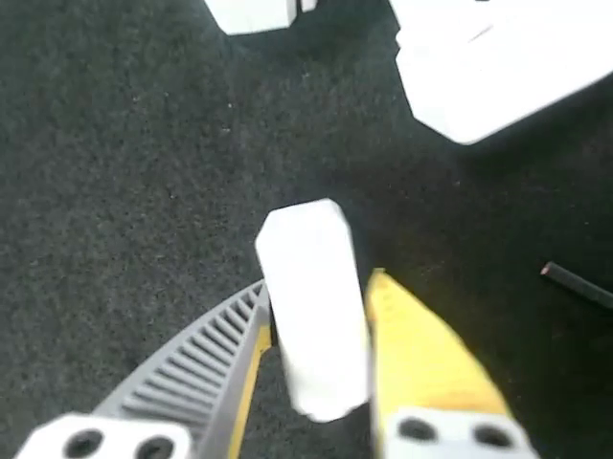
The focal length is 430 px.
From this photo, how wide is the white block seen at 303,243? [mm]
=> I'd estimate 21 millimeters.
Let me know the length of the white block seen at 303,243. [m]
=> Probably 0.054 meters.
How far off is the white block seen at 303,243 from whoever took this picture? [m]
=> Depth: 0.103 meters.
